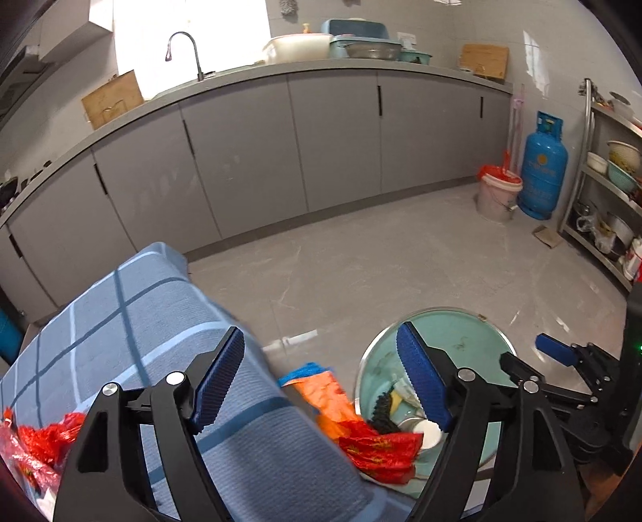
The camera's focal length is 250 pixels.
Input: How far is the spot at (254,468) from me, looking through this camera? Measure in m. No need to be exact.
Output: 0.11 m.
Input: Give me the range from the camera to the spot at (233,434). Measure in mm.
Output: Depth: 133 mm.
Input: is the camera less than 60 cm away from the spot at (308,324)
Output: no
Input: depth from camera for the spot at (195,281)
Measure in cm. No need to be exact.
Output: Roughly 102 cm from the viewpoint.
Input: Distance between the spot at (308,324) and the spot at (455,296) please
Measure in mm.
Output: Looks like 540 mm.
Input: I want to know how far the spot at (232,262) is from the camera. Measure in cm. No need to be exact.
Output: 108 cm from the camera.
